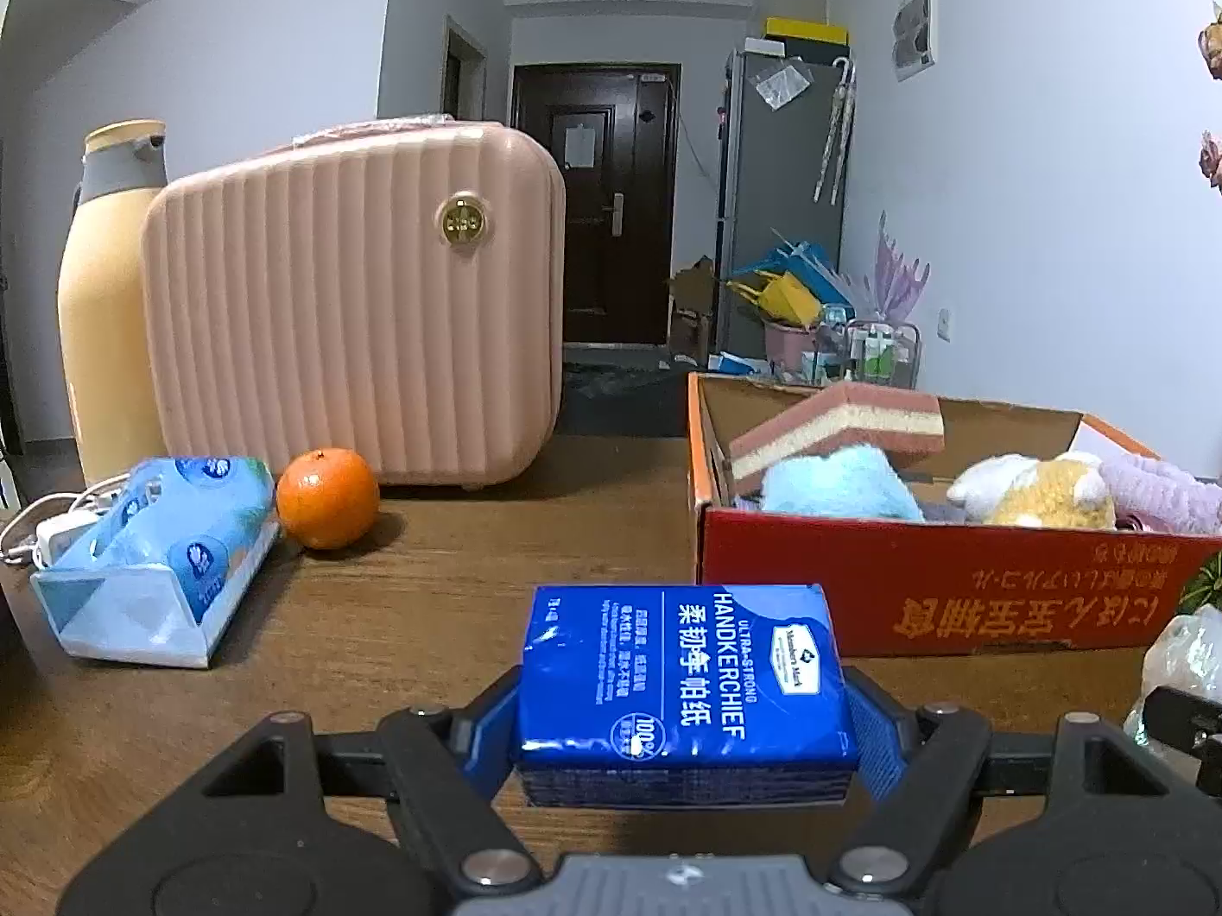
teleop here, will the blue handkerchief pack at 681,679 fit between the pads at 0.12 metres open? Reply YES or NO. YES
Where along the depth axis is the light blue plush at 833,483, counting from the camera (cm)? 26.7 centimetres from the camera.
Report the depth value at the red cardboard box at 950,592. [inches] It's about 10.3 inches away.
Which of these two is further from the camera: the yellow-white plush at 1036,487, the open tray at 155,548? The yellow-white plush sits farther back.
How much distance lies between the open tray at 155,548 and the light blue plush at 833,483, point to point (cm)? Somewhere around 30.4 centimetres.
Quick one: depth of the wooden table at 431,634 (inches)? 10.9 inches or so.
